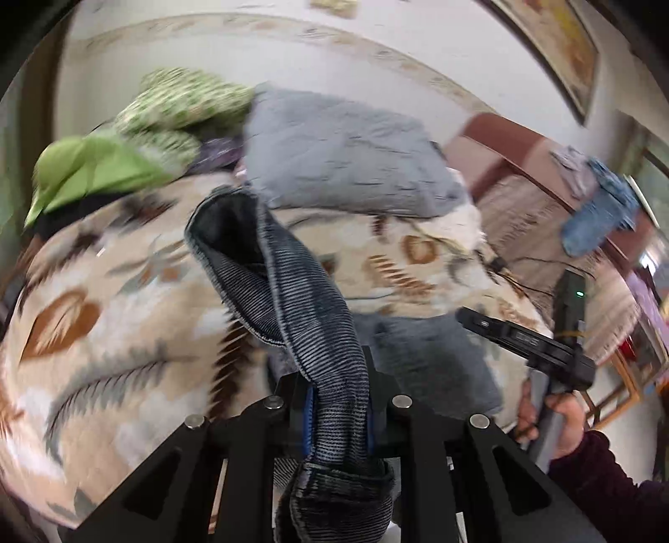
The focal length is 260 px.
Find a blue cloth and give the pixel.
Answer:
(602, 213)

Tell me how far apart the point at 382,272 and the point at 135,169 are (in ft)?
1.846

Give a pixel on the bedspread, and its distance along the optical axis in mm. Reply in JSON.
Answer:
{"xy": [404, 278], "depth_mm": 507}

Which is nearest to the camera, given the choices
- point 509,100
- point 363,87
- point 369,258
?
point 369,258

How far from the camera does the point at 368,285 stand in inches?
17.85

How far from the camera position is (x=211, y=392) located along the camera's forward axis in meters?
0.234

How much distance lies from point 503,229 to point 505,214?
6.7 cm

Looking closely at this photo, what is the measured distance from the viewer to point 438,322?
0.390 meters

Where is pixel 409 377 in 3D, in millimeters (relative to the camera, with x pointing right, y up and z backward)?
(98, -115, -305)

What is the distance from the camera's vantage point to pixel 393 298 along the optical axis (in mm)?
443

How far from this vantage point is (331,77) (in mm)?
733

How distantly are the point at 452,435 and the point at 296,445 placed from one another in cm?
4.8

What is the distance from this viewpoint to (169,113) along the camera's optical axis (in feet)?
1.303

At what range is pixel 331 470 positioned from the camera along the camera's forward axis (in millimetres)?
83

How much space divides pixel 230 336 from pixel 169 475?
0.259 metres

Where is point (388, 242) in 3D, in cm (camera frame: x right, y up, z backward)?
(13.1, 10.9, -59.8)

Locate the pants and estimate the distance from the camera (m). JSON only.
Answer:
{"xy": [301, 301], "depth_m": 0.110}

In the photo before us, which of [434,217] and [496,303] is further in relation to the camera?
[434,217]

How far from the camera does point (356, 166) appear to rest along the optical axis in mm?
577

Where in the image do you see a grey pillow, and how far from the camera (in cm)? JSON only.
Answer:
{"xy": [346, 158], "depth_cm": 57.1}

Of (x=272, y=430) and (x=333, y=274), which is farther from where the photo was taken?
(x=333, y=274)
